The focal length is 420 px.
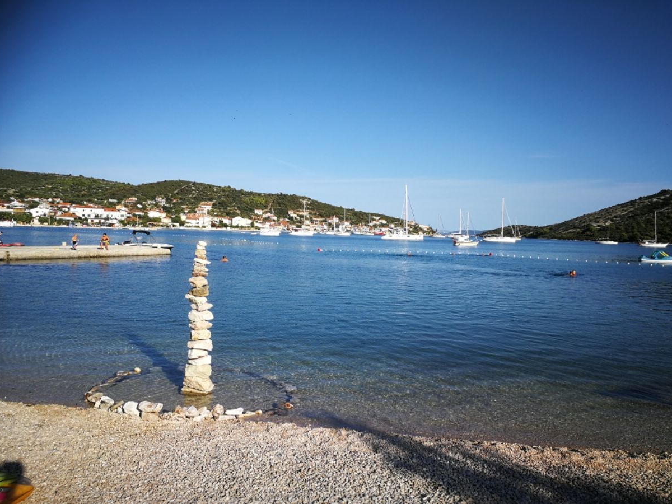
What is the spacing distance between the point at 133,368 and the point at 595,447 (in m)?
10.1

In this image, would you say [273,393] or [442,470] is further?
[273,393]

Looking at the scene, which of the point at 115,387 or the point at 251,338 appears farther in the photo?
the point at 251,338

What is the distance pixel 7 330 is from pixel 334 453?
13.0m

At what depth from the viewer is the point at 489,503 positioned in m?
5.00

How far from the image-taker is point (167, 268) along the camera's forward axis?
36543 mm

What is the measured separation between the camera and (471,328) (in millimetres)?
16962

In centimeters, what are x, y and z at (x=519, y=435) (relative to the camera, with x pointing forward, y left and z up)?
(757, -332, -333)

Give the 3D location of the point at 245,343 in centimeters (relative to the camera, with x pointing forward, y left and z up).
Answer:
(1349, 291, -295)

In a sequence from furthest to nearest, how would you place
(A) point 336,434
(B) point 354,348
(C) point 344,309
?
(C) point 344,309, (B) point 354,348, (A) point 336,434

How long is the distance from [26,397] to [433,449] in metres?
7.98

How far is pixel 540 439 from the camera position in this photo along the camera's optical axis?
24.4ft

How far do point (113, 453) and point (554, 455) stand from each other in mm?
6527

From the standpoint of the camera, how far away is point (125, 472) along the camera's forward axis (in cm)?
548

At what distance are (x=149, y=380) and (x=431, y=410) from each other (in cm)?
635

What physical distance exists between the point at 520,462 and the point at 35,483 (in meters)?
6.43

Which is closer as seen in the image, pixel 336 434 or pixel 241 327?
pixel 336 434

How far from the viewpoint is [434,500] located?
5033 mm

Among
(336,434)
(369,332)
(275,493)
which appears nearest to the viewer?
(275,493)

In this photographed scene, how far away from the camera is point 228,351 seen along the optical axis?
41.0ft

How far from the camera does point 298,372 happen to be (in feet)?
35.1

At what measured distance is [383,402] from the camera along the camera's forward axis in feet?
29.4

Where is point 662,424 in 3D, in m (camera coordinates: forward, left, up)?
(8.20, -6.42, -3.39)
